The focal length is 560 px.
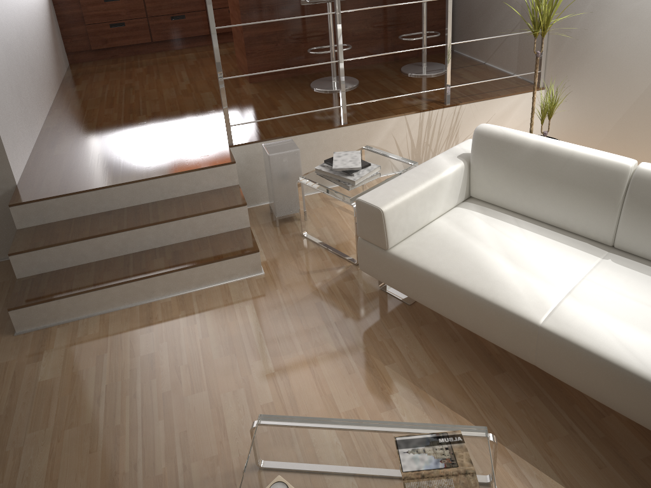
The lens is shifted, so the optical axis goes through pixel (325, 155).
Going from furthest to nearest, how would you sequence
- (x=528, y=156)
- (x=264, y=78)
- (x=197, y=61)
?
(x=197, y=61) → (x=264, y=78) → (x=528, y=156)

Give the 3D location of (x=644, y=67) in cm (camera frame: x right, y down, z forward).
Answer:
(181, -50, 316)

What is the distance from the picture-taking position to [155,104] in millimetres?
4313

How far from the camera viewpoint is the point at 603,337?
1848 millimetres

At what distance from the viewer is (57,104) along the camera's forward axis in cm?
450

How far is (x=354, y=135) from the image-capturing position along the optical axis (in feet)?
12.1

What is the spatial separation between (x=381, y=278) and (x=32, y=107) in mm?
2786

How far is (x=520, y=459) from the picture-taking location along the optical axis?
74.6 inches

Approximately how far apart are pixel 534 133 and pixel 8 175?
3492mm

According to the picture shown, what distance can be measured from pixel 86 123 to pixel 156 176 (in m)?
1.25

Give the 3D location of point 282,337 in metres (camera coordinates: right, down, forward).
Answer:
(-0.19, 0.82, 2.51)

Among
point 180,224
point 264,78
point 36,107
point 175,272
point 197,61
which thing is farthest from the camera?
point 197,61

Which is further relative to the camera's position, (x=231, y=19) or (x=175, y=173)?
(x=231, y=19)

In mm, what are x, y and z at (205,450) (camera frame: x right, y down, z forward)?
(-433, 1067, 2012)

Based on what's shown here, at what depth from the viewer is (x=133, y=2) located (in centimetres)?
571

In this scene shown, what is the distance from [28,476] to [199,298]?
3.37 ft

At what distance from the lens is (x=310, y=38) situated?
15.3 ft

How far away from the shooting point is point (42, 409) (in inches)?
88.0

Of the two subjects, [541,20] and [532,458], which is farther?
[541,20]

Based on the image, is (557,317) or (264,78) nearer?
(557,317)

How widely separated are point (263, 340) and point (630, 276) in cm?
153

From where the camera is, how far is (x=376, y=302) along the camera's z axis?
2.69m

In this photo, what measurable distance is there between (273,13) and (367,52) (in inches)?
35.8
